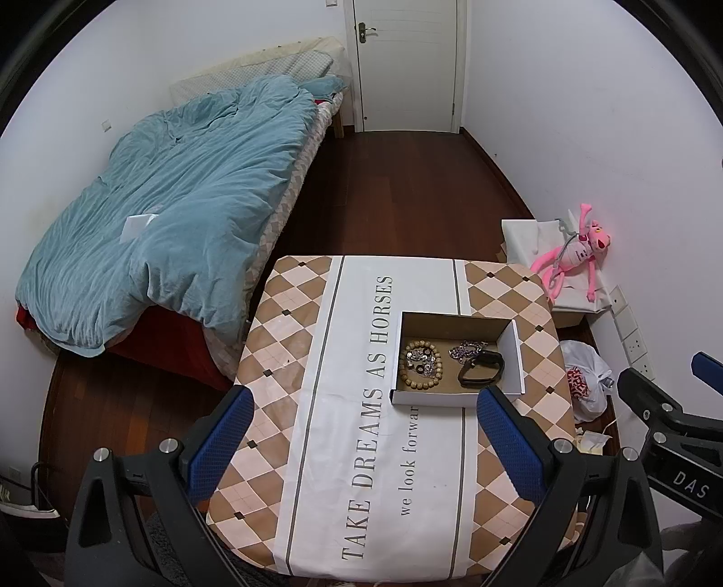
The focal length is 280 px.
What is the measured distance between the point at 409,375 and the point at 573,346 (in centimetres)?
73.5

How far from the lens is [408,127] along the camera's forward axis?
6.779 ft

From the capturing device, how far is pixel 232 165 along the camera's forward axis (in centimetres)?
64.2

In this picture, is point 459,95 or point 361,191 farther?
point 459,95

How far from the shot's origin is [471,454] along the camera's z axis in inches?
13.17

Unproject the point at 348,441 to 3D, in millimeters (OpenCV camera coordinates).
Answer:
(-20, 192, 362)

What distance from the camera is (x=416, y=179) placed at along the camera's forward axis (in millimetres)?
1580

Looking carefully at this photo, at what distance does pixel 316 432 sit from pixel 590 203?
1.152 m

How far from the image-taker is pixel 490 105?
4.475 ft

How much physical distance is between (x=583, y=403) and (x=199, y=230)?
3.579 feet

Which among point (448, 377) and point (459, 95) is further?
point (459, 95)

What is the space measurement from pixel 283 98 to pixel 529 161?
1.323m

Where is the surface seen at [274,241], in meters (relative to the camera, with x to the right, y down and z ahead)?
(-0.230, -0.169, 0.681)

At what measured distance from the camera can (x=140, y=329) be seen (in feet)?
1.745

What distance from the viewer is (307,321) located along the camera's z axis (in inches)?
19.02

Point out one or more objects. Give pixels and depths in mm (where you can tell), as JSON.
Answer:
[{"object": "silver chain", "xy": [466, 349]}, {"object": "table", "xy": [289, 343], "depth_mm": 458}, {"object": "open cardboard box", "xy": [511, 357], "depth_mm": 363}, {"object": "blue duvet", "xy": [172, 203]}, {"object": "black wristband", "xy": [481, 368], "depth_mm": 408}, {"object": "wooden bead bracelet", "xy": [421, 365]}]

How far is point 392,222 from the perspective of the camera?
1.335 m

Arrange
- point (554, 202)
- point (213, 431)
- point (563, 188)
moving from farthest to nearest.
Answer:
point (554, 202)
point (563, 188)
point (213, 431)
